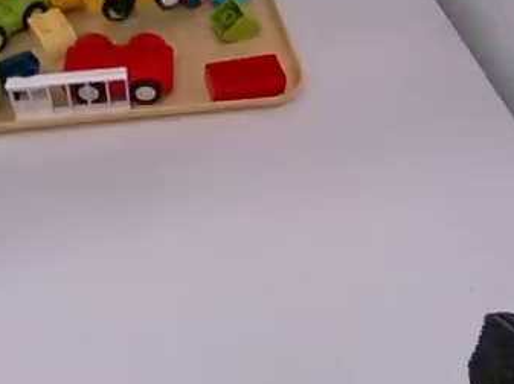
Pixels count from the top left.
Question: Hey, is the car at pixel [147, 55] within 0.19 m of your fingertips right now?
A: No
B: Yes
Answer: A: No

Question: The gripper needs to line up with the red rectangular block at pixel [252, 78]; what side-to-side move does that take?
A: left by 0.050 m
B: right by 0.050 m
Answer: B: right by 0.050 m

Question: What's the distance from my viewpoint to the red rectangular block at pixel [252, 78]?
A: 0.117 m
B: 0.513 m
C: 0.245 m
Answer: B: 0.513 m

